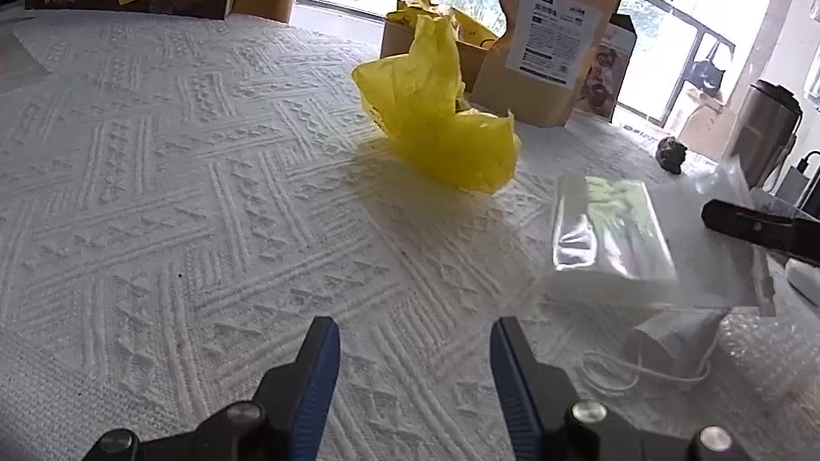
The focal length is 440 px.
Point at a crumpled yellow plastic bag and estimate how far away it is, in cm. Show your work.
Pixel: (439, 114)
Opposite edges: (401, 54), (490, 194)
Apparent size = √((490 − 401)² + (194 − 54)²) = 166 px
Real size ≈ 10.0 cm
Depth = focal length × real size ÷ apparent size = 440 × 10.0 ÷ 166 = 26.5 cm
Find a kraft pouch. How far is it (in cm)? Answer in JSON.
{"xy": [549, 41], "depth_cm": 41.8}
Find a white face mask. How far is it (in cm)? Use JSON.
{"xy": [669, 341], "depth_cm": 20.5}
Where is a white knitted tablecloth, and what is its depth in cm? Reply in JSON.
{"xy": [131, 227], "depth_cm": 17.0}
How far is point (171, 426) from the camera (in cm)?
10.8
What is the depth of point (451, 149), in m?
0.26
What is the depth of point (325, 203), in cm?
23.0
